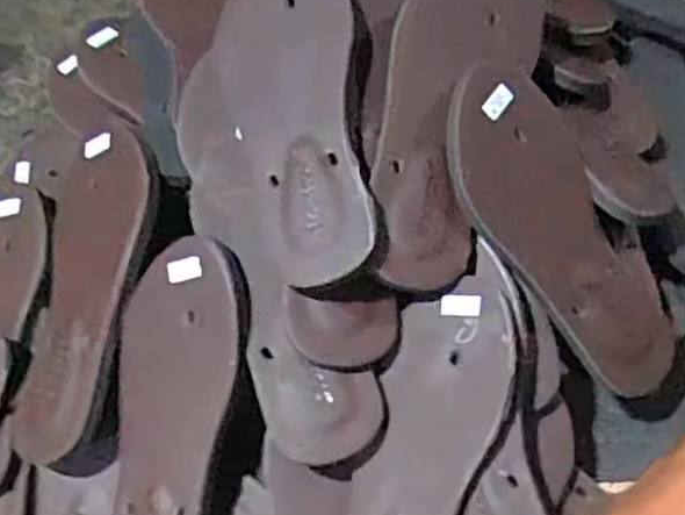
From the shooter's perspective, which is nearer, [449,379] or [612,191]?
[449,379]

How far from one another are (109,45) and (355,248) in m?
0.323

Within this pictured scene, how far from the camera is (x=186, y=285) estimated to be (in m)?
0.531

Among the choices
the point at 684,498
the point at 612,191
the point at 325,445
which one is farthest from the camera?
the point at 612,191

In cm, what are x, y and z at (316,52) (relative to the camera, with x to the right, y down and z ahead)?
(-1.6, -13.2, 54.4)

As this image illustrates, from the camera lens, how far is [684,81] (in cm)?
73.4

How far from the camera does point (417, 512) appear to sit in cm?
50.4

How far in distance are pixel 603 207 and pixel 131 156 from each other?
12.94 inches

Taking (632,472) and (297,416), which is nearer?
(297,416)

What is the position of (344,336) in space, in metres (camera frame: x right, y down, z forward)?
(0.001, 0.049, 0.514)

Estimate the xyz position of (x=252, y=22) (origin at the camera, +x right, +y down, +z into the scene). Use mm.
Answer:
(-58, -153, 554)

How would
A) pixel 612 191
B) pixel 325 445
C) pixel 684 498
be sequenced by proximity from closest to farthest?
pixel 684 498 → pixel 325 445 → pixel 612 191

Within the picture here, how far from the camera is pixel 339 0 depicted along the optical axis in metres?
0.554

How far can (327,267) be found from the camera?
50.2 cm

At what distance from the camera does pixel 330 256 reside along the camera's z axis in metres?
0.503

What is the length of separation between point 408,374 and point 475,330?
0.165 ft

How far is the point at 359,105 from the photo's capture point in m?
0.537

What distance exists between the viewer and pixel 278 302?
0.515m

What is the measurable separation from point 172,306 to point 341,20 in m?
0.216

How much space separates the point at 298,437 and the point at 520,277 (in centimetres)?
17.3

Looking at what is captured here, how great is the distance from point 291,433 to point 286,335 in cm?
6.0

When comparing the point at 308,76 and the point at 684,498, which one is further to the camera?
the point at 308,76

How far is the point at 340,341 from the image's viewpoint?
1.684ft
